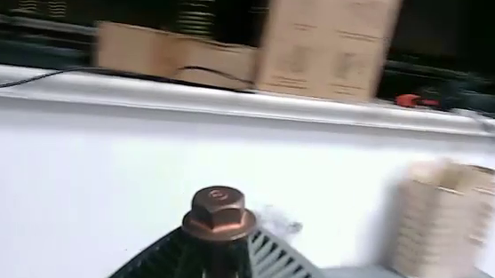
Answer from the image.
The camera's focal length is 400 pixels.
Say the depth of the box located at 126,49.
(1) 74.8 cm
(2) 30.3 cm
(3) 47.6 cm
3
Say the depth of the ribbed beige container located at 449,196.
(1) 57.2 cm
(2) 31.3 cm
1
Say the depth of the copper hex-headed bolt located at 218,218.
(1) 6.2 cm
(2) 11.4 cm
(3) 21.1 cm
2
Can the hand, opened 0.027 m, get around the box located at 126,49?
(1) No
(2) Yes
1
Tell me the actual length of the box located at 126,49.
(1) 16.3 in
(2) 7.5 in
2
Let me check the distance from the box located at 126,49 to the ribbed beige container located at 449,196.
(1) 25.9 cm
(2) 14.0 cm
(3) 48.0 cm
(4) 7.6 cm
3
